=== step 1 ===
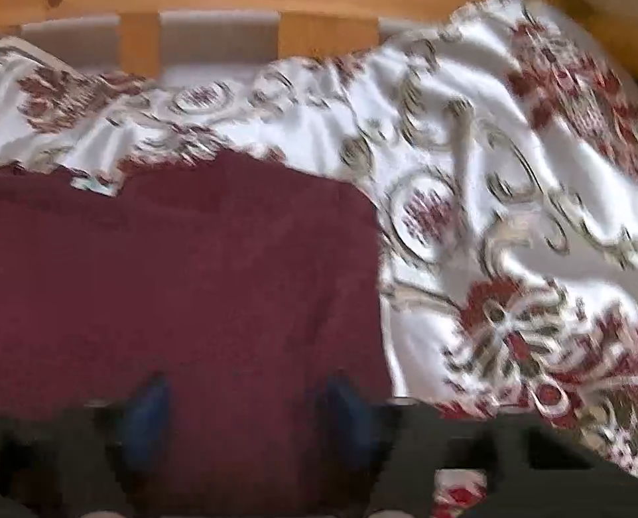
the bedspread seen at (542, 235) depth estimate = 27.4 cm
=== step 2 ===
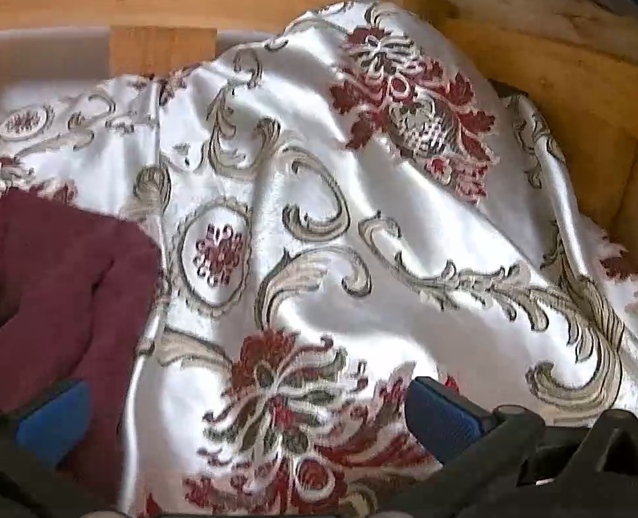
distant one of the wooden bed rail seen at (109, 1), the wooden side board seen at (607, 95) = the wooden bed rail
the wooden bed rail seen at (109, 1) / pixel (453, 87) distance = 36.0 cm
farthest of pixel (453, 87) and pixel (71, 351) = pixel (453, 87)
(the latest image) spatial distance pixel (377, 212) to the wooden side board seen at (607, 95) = 20.6 cm
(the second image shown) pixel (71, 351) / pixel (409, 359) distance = 15.8 cm
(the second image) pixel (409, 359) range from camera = 20.4 cm
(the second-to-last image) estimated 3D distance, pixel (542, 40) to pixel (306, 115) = 23.1 cm
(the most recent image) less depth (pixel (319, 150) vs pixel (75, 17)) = pixel (319, 150)
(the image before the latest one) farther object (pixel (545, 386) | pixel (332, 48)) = pixel (332, 48)
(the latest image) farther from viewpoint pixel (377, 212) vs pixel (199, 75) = pixel (199, 75)
